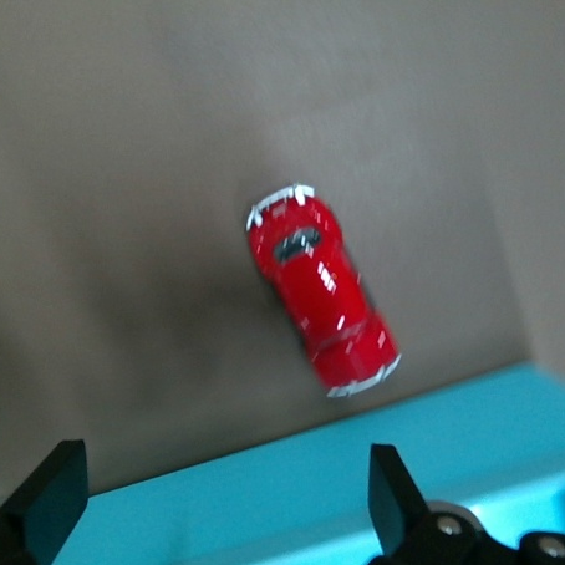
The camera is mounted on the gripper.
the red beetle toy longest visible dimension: 11.1 cm.
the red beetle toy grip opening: 3.9 cm.
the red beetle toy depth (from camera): 23.0 cm.
